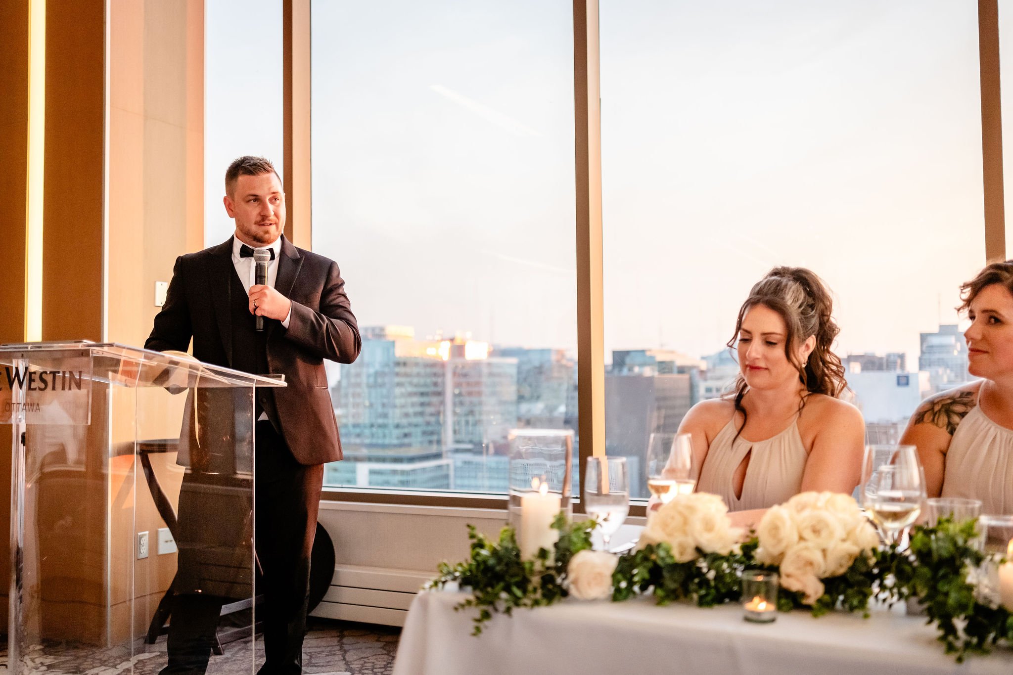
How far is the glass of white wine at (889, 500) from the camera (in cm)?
109.0
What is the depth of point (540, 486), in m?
1.15
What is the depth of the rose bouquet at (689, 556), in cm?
108.7
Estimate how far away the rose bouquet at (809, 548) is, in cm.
103.4
